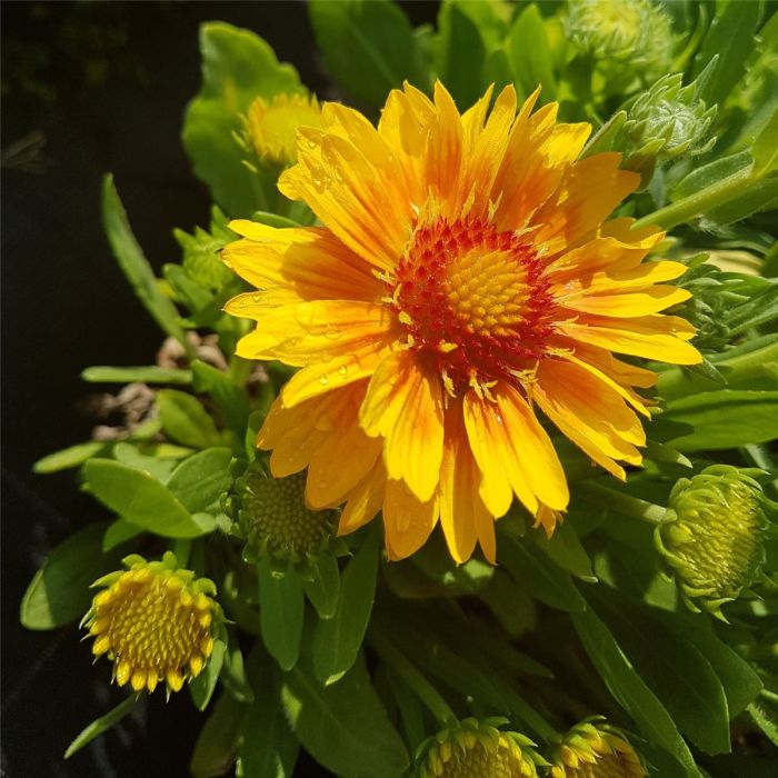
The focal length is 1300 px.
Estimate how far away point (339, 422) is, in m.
0.206
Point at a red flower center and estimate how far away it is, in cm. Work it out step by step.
Pixel: (472, 300)
Opposite edges: (426, 225), (517, 371)
Size in pixels = sqrt((517 - 426)^2 + (371 - 225)^2) = 172 px
Actual size ≈ 2.9 cm
Distance from the camera = focal length * actual size / size in pixels = 1300 * 2.9 / 172 = 21.9 cm
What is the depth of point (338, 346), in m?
0.203
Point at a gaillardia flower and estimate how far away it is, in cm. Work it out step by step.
Pixel: (454, 313)
Opposite edges: (410, 554), (490, 90)
Size in pixels = sqrt((490 - 410)^2 + (554 - 90)^2) = 471 px
Actual size ≈ 7.7 cm
Distance from the camera = focal length * actual size / size in pixels = 1300 * 7.7 / 471 = 21.3 cm
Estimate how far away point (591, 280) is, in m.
0.221
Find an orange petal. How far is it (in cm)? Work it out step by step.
Pixel: (407, 420)
Opposite edges: (394, 352), (422, 501)
Size in pixels = sqrt((422 - 394)^2 + (501 - 352)^2) = 152 px
Actual size ≈ 2.4 cm
Distance from the camera = focal length * actual size / size in pixels = 1300 * 2.4 / 152 = 20.5 cm
